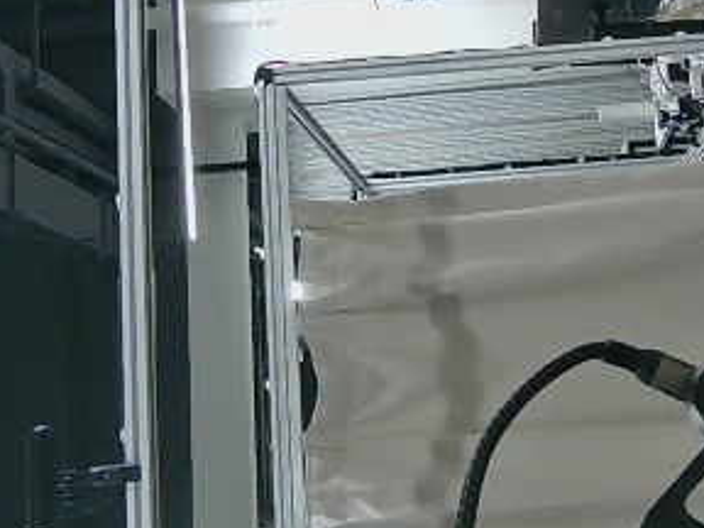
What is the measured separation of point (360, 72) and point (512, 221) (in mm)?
453

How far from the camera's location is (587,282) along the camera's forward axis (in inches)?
76.54

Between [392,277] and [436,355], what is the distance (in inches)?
6.23

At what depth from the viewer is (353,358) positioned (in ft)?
6.647

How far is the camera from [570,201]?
1964 millimetres

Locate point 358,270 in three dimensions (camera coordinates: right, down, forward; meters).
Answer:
(0.012, 0.010, 2.026)

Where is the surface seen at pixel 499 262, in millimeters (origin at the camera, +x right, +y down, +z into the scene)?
(259, -2, 1974)

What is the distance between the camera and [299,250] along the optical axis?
2049 millimetres

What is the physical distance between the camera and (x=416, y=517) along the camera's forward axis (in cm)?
196.5

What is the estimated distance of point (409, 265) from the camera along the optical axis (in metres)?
2.006

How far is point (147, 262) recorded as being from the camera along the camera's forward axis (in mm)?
1457

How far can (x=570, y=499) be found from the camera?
1.924 metres

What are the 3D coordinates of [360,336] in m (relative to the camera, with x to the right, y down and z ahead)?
(0.017, 0.127, 2.025)

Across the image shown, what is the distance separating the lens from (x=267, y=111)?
6.961ft
